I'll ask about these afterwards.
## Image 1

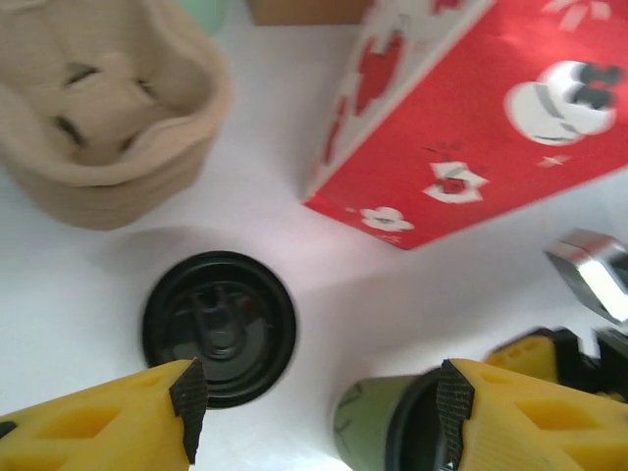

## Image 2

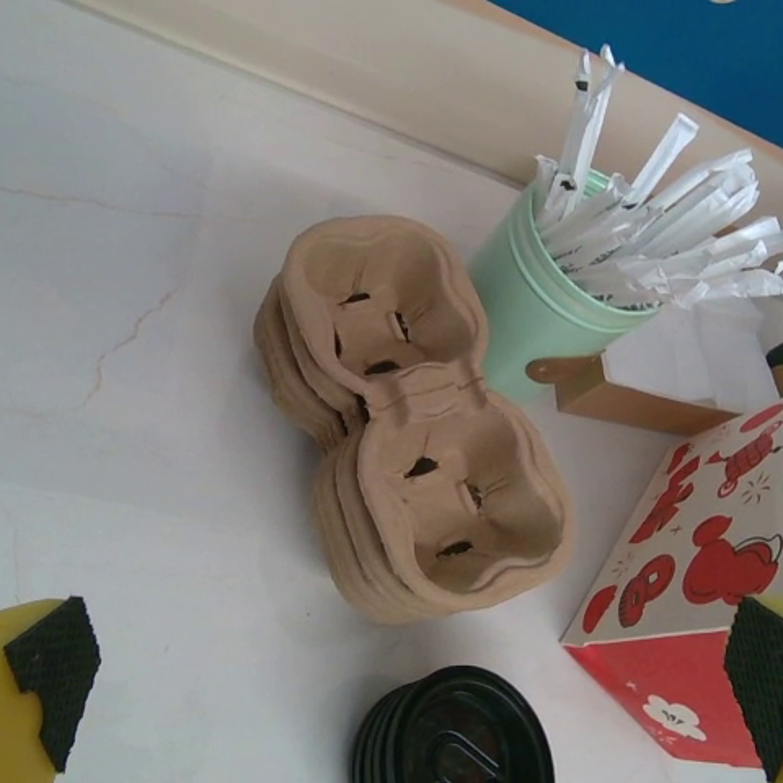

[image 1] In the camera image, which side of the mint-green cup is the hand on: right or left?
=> right
